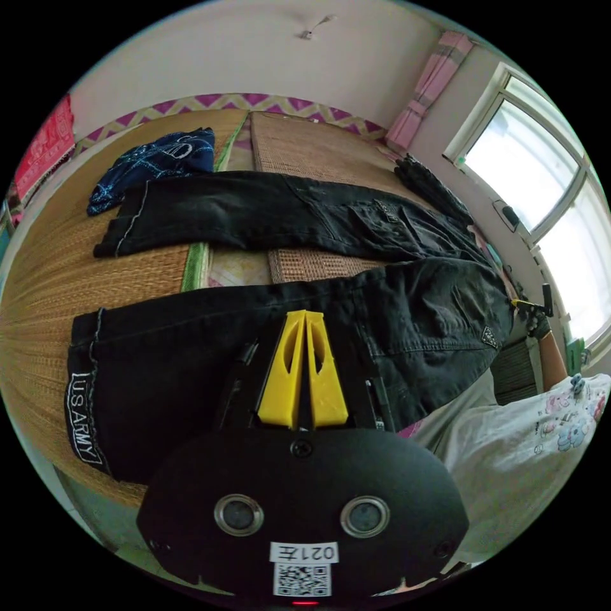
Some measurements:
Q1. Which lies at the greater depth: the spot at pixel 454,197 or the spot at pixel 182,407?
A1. The spot at pixel 454,197.

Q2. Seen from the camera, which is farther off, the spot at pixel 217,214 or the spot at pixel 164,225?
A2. The spot at pixel 217,214.

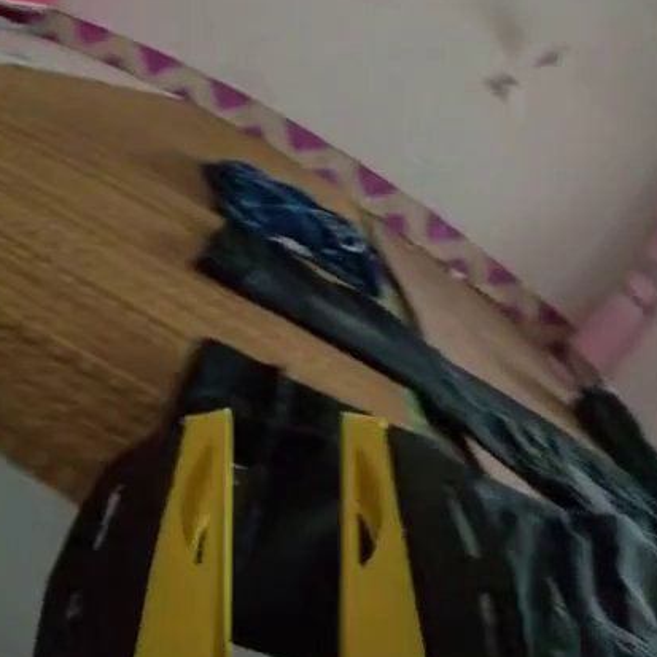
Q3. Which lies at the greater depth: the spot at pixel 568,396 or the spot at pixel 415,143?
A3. The spot at pixel 415,143.

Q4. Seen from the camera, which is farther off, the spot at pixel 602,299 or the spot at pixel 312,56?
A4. The spot at pixel 602,299.

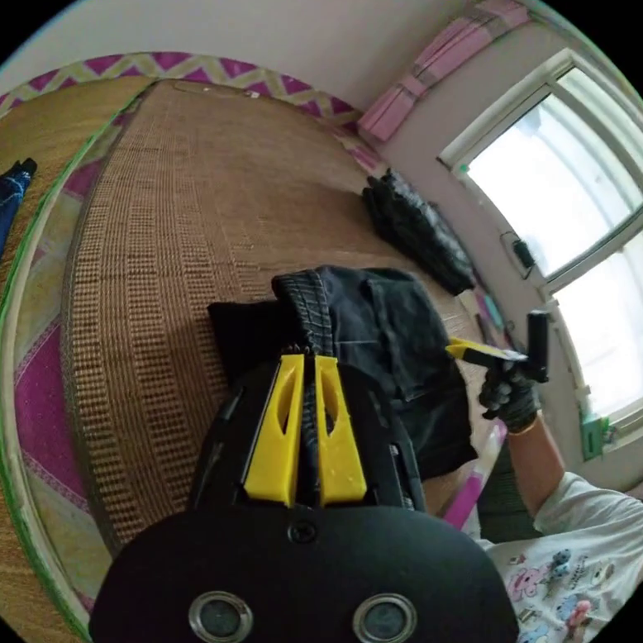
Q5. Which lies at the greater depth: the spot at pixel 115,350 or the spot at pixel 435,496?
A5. The spot at pixel 435,496.

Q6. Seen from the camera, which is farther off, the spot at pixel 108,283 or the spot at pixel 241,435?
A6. The spot at pixel 108,283.

